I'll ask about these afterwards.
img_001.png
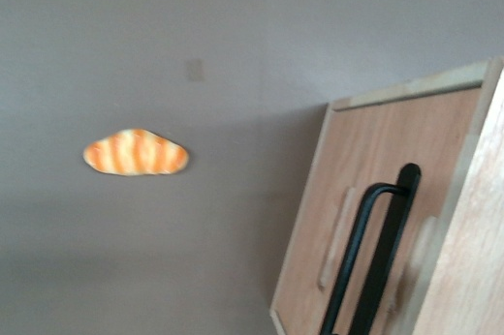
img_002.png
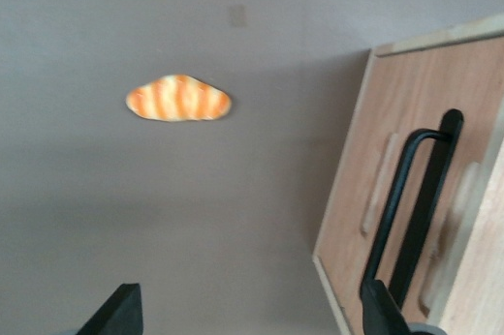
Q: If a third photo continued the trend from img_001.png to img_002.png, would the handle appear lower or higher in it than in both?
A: higher
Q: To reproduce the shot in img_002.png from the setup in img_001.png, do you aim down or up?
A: down
